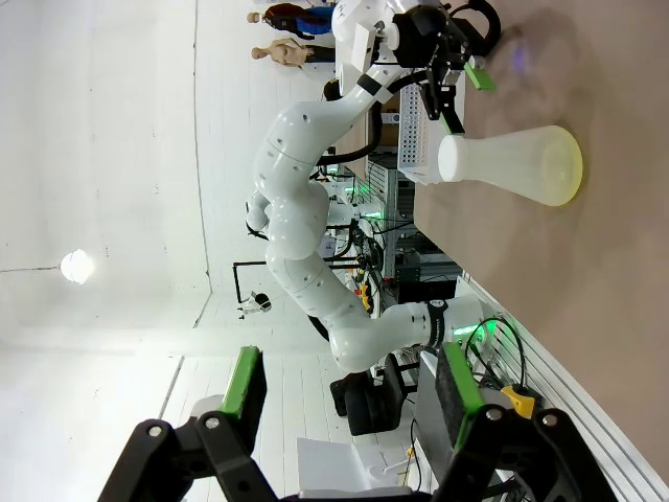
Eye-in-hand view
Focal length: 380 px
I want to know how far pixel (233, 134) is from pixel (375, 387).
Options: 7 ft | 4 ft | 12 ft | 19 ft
12 ft
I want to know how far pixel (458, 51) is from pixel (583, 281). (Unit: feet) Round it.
1 ft
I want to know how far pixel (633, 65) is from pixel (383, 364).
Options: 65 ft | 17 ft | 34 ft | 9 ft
9 ft
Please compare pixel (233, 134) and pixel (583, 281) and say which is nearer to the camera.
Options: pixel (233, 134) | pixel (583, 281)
pixel (583, 281)
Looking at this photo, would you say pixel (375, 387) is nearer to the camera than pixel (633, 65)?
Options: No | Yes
No
